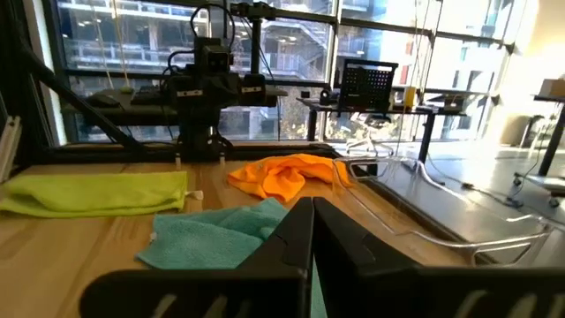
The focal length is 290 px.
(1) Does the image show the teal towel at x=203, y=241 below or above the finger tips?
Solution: Below.
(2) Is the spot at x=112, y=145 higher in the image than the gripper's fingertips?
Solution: Yes.
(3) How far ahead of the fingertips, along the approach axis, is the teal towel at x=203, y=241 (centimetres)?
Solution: Around 23.8 centimetres.
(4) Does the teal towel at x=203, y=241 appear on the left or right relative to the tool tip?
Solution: Left.
